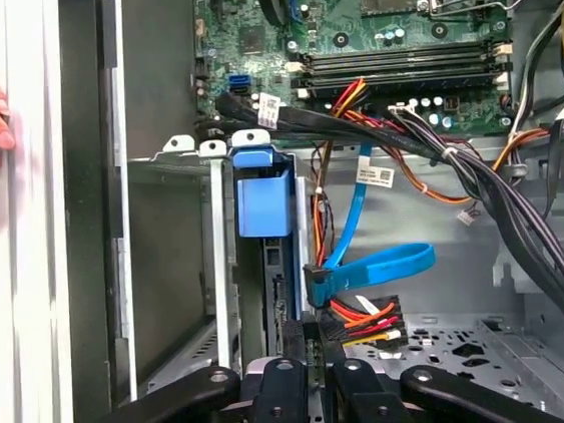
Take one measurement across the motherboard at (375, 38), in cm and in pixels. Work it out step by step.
Real size ≈ 24.6 cm
Opposite edges: (195, 38), (510, 38)
Size in pixels = 510 − 195 = 315 px
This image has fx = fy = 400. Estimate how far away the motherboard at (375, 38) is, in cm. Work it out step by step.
Depth = focal length × real size ÷ size in pixels = 400 × 24.6 ÷ 315 = 31.2 cm
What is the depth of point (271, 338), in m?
0.182
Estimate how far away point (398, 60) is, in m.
0.299
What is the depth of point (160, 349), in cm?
23.4
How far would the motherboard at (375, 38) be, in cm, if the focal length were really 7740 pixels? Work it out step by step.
Depth = focal length × real size ÷ size in pixels = 7740 × 24.6 ÷ 315 = 604.5 cm
